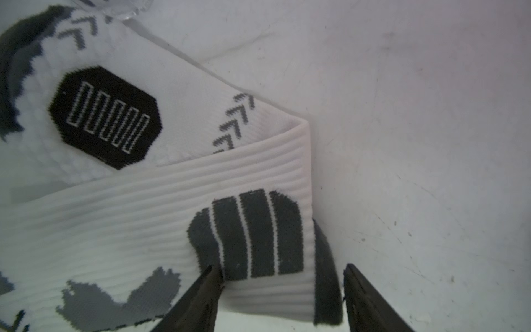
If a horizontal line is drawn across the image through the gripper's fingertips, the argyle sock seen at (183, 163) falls above it.
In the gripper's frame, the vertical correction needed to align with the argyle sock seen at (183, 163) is 4.4 cm up.
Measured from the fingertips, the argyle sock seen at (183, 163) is 7.2 cm away.
